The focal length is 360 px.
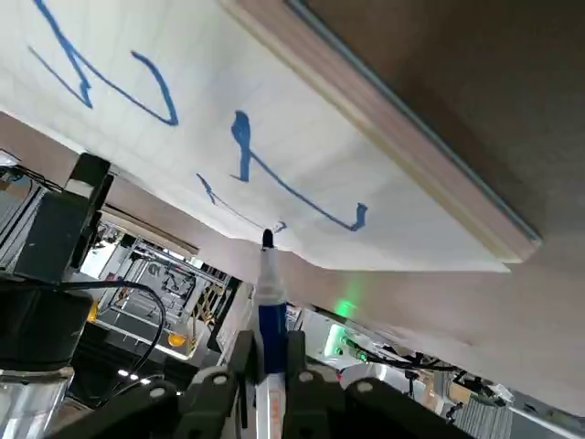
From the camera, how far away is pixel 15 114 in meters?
0.25

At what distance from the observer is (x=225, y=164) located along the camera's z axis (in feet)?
0.44

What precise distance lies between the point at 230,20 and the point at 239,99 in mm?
25

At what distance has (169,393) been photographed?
104mm

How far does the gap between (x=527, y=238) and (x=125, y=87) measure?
13.3 cm

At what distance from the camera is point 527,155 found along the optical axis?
0.08 m

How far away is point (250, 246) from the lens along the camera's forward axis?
40.7cm

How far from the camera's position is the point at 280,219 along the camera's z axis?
0.558ft

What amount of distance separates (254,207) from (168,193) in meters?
0.12

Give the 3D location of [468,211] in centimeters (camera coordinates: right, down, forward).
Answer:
(5.0, -0.3, 10.0)

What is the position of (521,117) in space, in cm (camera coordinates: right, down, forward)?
(4.6, -2.1, 7.0)

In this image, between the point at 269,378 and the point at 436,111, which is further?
the point at 269,378

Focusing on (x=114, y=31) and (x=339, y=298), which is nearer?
(x=114, y=31)

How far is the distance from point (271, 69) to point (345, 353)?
0.82m

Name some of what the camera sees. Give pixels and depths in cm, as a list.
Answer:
- marker (273,328): 13.9 cm

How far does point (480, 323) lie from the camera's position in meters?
0.25

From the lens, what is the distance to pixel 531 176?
0.274ft

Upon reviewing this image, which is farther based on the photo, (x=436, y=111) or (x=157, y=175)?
(x=157, y=175)
